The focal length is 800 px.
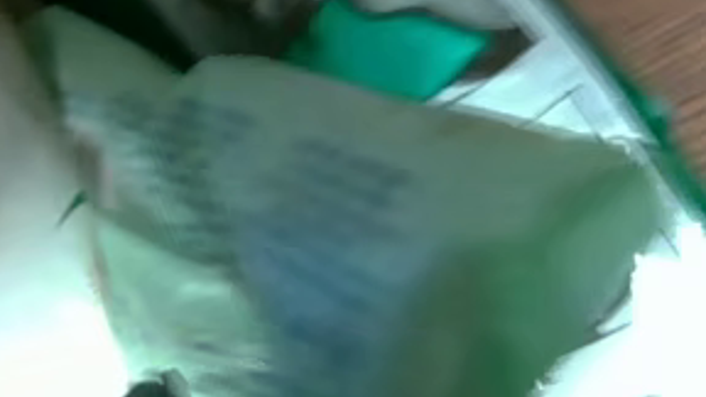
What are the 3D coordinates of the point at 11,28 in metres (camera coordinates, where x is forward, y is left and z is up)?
(0.128, 0.057, 0.028)

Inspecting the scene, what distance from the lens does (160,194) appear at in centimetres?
11.4

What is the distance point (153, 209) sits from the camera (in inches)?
4.52

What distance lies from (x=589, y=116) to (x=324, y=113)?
5.1 centimetres

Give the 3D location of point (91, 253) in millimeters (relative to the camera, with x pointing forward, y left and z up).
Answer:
(127, 42, -9)

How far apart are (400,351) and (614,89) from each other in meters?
0.073

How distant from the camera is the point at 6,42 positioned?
12.5 centimetres

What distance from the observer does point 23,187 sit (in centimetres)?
12.5

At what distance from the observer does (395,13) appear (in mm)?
131

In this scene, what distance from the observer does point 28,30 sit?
5.23 inches

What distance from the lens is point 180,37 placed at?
139mm

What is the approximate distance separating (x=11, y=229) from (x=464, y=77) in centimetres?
7.7

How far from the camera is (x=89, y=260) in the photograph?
129 mm

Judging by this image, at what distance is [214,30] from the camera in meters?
0.137

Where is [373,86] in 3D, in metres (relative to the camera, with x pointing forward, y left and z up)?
(0.133, -0.003, 0.019)

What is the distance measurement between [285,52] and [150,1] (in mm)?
27

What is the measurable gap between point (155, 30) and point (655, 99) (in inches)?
3.52
